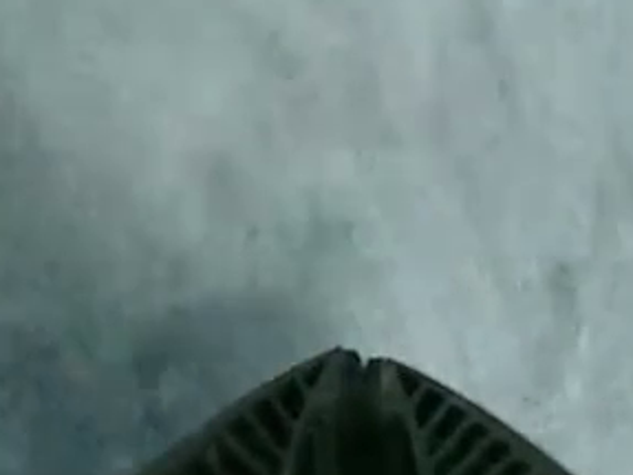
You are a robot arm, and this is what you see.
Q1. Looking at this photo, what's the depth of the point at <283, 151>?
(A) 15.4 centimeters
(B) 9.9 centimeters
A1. (A)

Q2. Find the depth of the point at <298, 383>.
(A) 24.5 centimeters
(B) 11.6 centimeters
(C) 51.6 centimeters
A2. (B)

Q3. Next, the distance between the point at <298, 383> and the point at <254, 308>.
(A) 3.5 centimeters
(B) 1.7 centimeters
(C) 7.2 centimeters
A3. (A)

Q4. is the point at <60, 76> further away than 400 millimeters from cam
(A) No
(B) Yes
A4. (A)

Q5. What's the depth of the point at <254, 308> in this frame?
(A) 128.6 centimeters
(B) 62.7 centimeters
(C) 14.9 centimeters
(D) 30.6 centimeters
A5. (C)

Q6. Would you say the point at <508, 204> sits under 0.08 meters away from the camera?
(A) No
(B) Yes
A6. (A)

